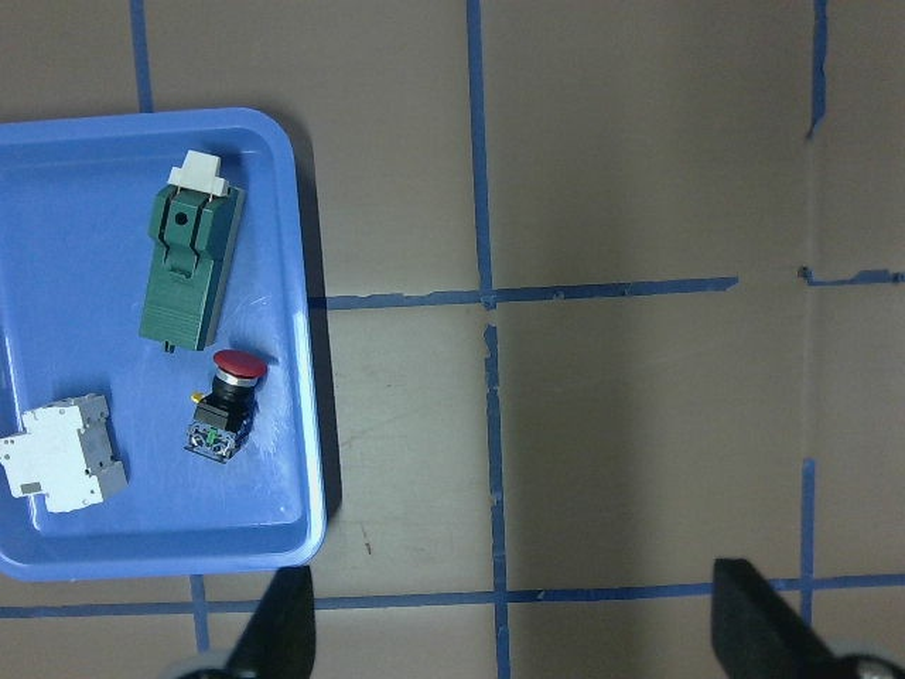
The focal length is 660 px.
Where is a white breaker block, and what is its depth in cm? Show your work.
Location: (61, 460)
Edge pixels: (47, 406), (73, 509)
Size in the image = sqrt((73 - 47)^2 + (509 - 406)^2) = 106 px
True size ≈ 7.9 cm
Depth = focal length * true size / size in the image = 660 * 7.9 / 106 = 49.2 cm
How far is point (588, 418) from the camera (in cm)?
51.6
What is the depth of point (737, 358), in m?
0.507
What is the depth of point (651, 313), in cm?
49.9
